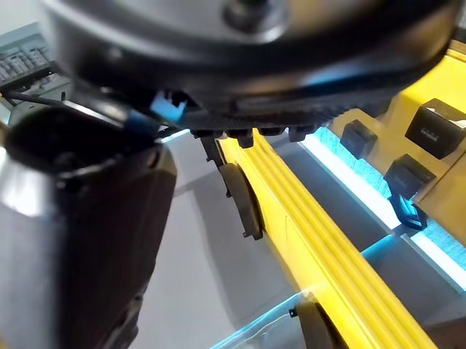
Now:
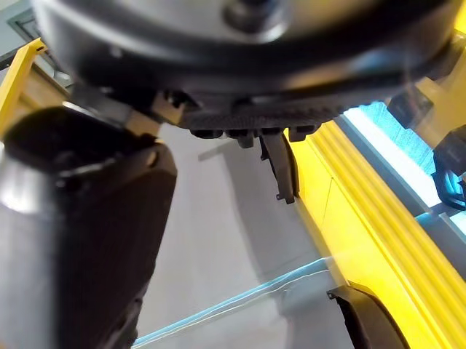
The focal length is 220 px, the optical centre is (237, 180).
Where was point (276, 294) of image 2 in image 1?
[254, 340]
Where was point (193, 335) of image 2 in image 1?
out of view
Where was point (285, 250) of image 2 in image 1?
[259, 290]
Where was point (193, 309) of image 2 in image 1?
out of view
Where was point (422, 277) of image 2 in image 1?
[374, 312]
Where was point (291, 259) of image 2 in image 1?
[266, 300]
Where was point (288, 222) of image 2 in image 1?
[260, 259]
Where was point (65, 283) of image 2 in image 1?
on the gripper
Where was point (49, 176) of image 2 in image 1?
on the gripper
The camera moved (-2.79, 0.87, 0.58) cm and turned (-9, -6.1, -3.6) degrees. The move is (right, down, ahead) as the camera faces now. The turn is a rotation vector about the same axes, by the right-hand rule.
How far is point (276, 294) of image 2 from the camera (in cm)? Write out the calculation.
In image 1: (254, 340)
Lens distortion: small
With the camera's turn undone = (254, 340) rotated by (9, 6.1, 3.6) degrees = (267, 295)
Shift in x = 267 - 276 = -9 px, too small to triangulate
Estimated depth: about 62.3 cm
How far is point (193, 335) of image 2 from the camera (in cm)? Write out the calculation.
In image 1: out of view, so can't triangulate
Estimated depth: about 63.5 cm
